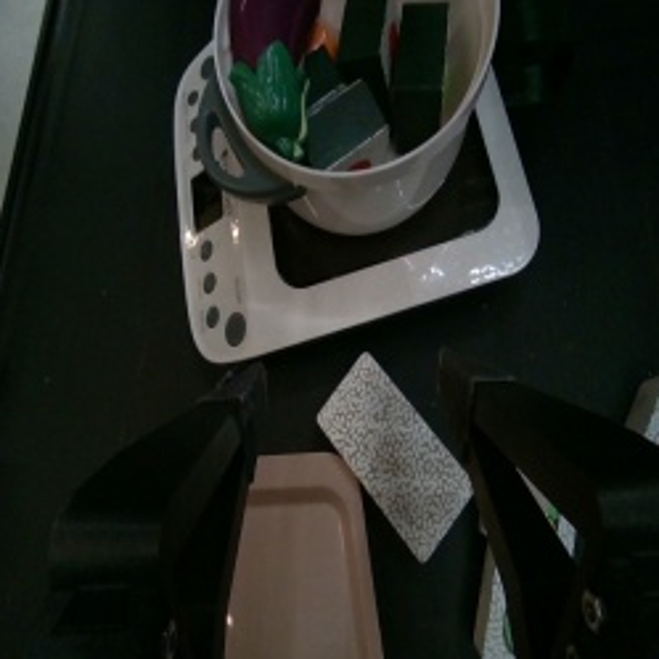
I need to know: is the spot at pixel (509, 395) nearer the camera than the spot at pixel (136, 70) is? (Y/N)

Y.

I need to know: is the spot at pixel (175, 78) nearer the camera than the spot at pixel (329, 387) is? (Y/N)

N.

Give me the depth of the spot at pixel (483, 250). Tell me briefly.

Relative to the camera, the spot at pixel (483, 250) sits at a depth of 209 millimetres.

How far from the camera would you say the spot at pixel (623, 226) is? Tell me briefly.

The spot at pixel (623, 226) has a depth from the camera of 237 millimetres.

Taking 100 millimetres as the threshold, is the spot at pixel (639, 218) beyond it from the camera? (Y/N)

Y.

